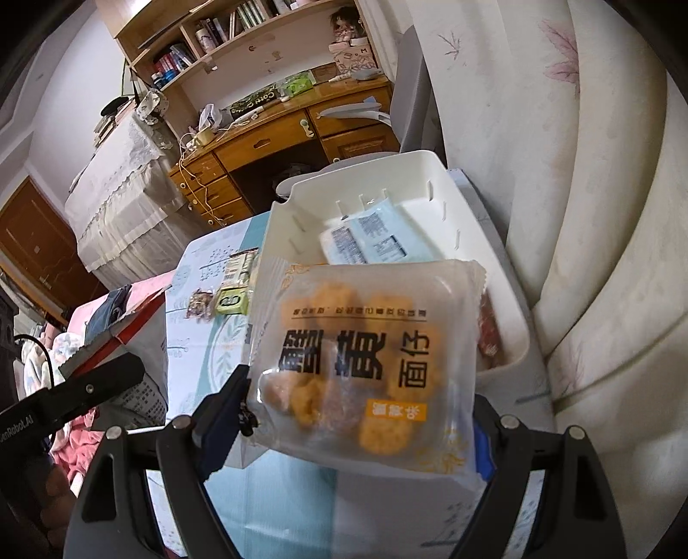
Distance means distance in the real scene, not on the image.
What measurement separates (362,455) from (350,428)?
0.01 meters

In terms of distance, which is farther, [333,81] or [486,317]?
[333,81]

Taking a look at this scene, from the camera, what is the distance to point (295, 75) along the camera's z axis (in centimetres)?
105.7

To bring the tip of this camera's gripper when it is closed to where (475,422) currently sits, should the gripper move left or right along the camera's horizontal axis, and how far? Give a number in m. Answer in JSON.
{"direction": "right", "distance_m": 0.044}

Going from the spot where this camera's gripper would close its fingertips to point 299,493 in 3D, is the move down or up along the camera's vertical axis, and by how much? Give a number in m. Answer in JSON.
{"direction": "down", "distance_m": 0.170}

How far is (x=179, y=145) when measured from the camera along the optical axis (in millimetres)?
1100

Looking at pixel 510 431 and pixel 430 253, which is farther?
pixel 430 253

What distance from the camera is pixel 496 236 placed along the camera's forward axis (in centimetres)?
31.4

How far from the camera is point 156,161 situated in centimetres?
106.0

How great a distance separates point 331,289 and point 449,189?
255mm

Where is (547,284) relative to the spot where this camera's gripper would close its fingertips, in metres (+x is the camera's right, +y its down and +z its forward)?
(0.173, -0.047, 0.049)

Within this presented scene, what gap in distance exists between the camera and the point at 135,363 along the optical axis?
10.4 cm

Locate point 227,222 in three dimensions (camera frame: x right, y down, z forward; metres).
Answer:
(-0.668, -0.415, 1.344)

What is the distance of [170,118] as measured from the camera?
0.99 meters

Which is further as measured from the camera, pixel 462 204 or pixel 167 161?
pixel 167 161

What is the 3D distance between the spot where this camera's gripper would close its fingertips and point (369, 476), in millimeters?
161

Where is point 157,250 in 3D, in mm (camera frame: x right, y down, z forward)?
(-1225, -295, 1372)

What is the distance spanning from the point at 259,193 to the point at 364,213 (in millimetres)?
1192

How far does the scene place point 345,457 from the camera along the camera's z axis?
80 millimetres

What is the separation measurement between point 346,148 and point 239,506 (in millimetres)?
1178

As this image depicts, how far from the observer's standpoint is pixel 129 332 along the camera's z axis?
10.7cm

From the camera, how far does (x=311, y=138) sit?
95.4 centimetres

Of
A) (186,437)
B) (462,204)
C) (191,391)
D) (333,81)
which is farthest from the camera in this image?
(333,81)

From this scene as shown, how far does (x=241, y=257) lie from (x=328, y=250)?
0.18m

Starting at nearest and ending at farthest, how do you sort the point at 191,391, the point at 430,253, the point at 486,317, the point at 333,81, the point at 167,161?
the point at 486,317 → the point at 430,253 → the point at 191,391 → the point at 333,81 → the point at 167,161

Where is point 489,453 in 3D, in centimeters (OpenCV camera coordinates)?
(4.4, 4.8, 6.0)

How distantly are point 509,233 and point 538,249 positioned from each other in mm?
72
